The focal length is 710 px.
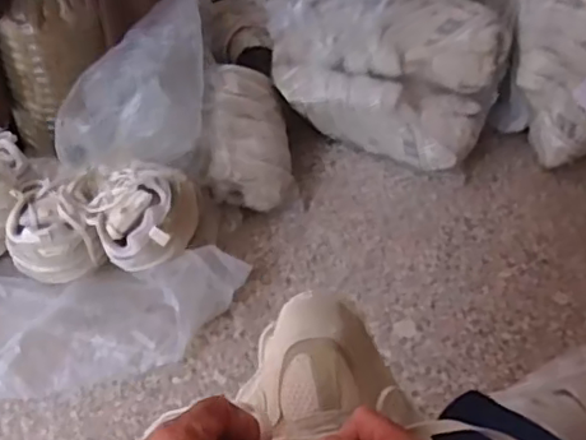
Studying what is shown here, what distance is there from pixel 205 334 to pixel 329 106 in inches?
17.61

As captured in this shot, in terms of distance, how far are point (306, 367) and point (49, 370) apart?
0.625 meters

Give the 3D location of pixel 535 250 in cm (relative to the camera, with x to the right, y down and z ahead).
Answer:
(38.6, 5.0, 116.8)

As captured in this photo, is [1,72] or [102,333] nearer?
[102,333]

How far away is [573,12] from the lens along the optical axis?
1191mm

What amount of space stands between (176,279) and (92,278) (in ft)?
0.521

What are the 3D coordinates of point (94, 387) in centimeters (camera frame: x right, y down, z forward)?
(-27.2, 22.9, 95.1)

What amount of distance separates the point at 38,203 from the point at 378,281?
520mm

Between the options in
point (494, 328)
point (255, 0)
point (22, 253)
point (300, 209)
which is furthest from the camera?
point (255, 0)

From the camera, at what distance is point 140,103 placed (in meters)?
1.003

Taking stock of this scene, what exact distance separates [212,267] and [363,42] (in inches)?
18.47

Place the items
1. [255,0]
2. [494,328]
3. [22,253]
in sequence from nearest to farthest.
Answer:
[22,253] < [494,328] < [255,0]

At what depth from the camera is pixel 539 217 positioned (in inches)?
47.93

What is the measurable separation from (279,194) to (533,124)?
47.6 cm

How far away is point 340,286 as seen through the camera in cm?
110.2

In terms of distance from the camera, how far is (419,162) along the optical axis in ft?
4.106

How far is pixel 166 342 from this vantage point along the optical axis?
3.272 ft

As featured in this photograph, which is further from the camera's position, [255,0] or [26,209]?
[255,0]

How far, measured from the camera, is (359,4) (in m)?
1.229

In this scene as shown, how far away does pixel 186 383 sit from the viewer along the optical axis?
970 mm

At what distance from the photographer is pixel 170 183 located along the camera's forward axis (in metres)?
0.982

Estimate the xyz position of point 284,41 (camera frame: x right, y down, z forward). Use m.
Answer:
(-0.016, -0.312, 1.261)
